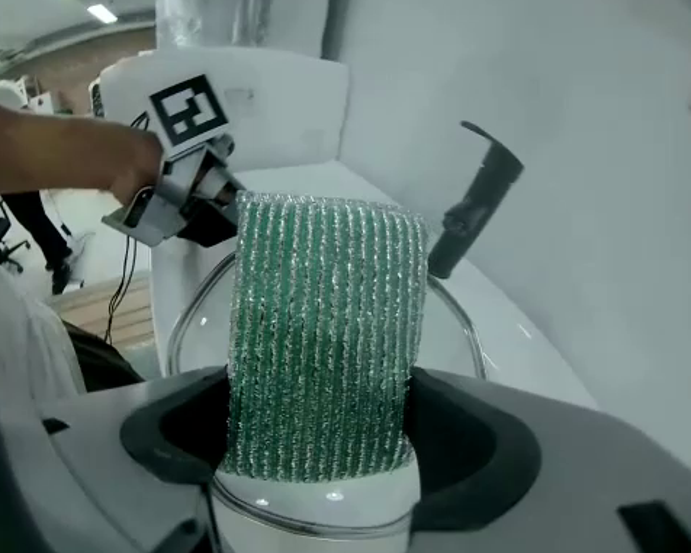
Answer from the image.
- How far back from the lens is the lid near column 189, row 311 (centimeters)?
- 17.1cm from the camera.
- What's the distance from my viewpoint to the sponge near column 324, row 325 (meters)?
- Its depth is about 0.075m.
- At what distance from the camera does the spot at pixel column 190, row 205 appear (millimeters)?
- That's 169mm.
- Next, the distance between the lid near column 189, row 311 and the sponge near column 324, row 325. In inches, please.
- Looks like 6.6in.
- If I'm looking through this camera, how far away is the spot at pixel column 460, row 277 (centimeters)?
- The spot at pixel column 460, row 277 sits about 31.8cm away.
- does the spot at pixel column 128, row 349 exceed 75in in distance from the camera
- no
